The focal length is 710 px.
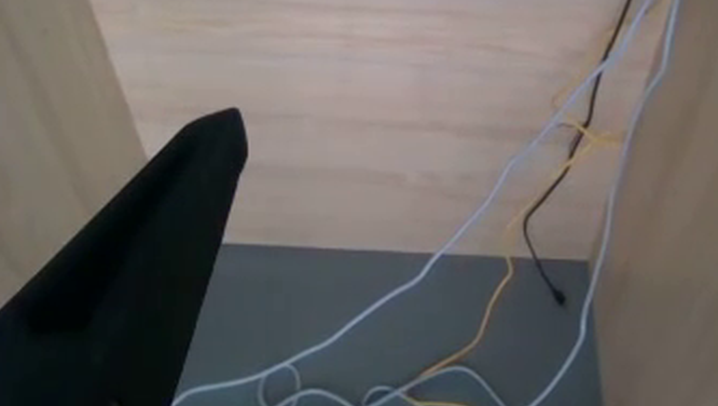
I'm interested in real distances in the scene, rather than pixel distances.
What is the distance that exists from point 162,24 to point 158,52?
0.043 metres

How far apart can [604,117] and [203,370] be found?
0.661 m

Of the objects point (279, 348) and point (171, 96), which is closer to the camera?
point (171, 96)

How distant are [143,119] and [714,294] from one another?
2.380ft

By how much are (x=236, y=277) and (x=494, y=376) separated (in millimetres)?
422

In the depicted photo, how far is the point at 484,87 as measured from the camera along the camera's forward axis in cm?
88.1

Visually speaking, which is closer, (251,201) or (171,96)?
(171,96)

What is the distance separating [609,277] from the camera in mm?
967

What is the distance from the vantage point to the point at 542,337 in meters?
1.035

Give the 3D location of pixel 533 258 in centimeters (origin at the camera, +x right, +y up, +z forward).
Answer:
(27.8, -9.0, 110.6)

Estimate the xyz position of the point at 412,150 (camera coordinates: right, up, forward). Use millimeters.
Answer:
(78, 69, 973)

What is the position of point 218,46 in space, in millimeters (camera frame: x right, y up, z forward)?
(-161, 184, 880)

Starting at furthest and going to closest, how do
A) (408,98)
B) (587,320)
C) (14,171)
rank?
(587,320) > (408,98) > (14,171)

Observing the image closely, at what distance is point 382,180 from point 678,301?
45.3cm

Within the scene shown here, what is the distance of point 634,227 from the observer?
0.856 m

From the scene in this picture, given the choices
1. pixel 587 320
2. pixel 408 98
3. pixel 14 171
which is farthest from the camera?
pixel 587 320

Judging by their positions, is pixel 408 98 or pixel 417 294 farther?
pixel 417 294

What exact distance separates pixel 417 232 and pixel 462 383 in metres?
0.233

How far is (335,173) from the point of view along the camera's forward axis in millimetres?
1027

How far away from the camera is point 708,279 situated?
628 mm

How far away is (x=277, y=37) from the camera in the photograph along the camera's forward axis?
0.862 meters

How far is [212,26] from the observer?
0.859 meters

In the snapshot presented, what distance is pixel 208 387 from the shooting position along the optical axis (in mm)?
1058
